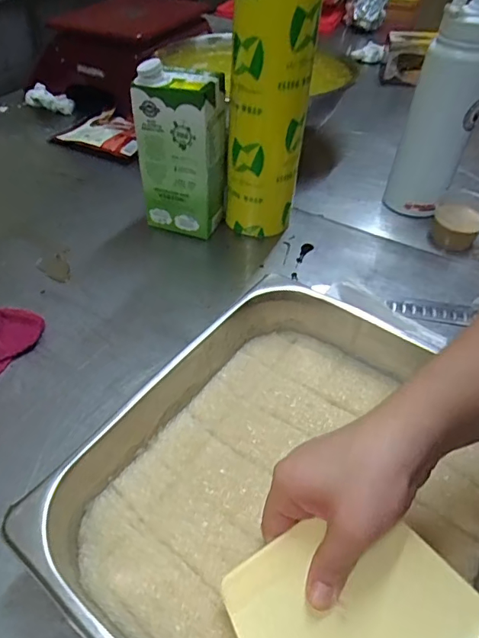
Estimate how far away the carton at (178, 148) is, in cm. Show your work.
Endpoints: (180, 69), (180, 234)
Real span: about 20.3 cm
Span in pixels = 234 - 69 = 165 px
Focal length: about 480 px
Depth = focal length * real span / span in pixels = 480 * 20.3 / 165 = 59.1 cm
